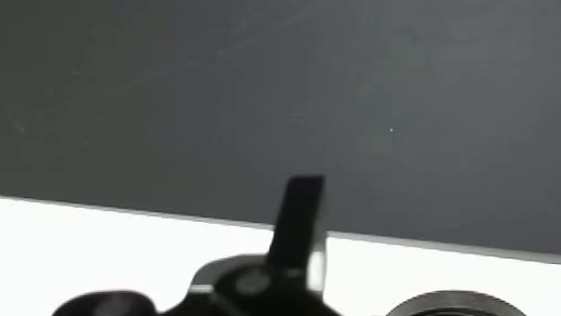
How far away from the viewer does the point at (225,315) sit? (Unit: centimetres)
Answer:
11.4cm
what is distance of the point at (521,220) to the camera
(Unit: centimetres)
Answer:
74.2cm
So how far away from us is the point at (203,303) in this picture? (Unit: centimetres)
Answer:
12.0cm
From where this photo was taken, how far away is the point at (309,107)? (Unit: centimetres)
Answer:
71.8cm
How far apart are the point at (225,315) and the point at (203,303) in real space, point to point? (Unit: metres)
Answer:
0.008m
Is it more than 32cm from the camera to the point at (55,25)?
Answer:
Yes
